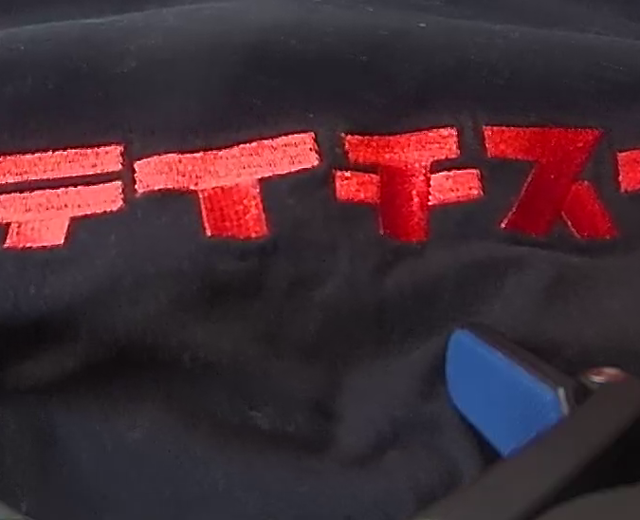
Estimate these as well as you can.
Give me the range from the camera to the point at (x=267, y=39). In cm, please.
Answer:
19
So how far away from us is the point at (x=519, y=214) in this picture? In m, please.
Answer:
0.18
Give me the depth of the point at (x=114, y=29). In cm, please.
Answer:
18
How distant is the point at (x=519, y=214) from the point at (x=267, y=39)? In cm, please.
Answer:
8
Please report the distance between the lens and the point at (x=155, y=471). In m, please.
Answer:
0.14
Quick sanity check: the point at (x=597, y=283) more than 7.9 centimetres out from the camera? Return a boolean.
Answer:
true
